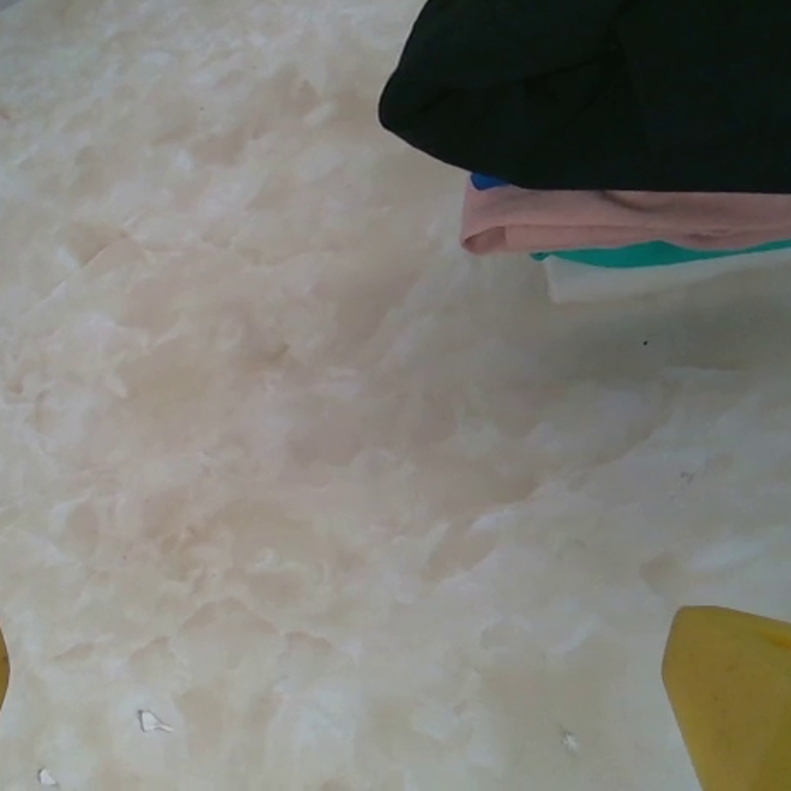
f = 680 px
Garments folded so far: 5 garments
<question>Estimate how much forward motion is left before the fingertips draw even with the pink t-shirt at column 606, row 223. I need it in cm. No need to be exact.</question>
<answer>About 13 centimeters</answer>
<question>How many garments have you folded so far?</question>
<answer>5 garments</answer>
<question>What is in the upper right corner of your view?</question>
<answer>A stack of folded cloth</answer>
<question>Horizontal alignment with the pink t-shirt at column 606, row 223 requires moving which way, left or right?</question>
<answer>Right</answer>
<question>how far in front of the tool tip is the black t-shirt at column 658, row 71, along the approach
I need it in cm. No need to be exact.</question>
<answer>About 10 centimeters</answer>
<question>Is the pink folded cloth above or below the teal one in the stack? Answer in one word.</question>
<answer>Above</answer>
<question>Tell me if the tool tip is pointed at the black t-shirt at column 658, row 71 with no more than 5 centimeters of miss. Write 1 for yes and 0 for no.</question>
<answer>0</answer>
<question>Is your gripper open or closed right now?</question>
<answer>Open</answer>
